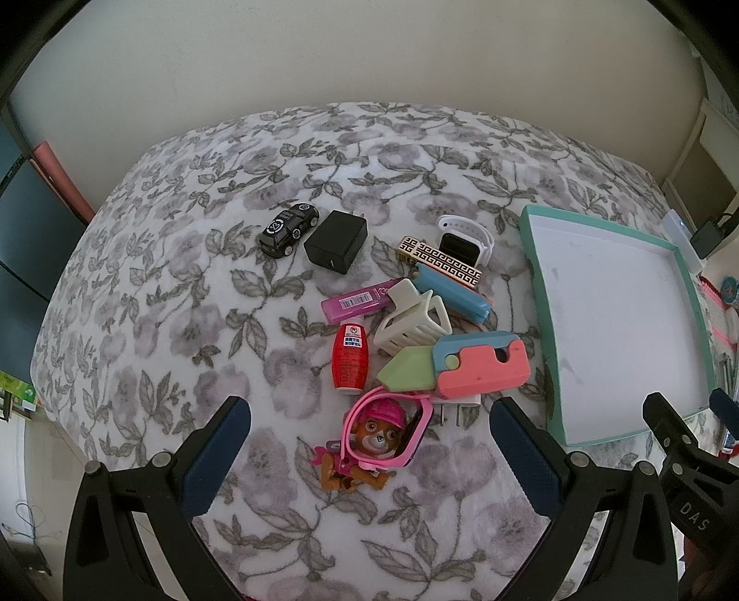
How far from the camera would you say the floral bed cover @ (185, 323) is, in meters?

approx. 0.258 m

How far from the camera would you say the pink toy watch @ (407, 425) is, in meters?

approx. 0.177 m

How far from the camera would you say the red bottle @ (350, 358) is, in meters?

approx. 0.209 m

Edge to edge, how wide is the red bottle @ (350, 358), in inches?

approx. 1.1 in

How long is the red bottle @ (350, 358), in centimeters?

approx. 5.4 cm

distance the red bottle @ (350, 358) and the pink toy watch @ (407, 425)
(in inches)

approx. 2.5 in

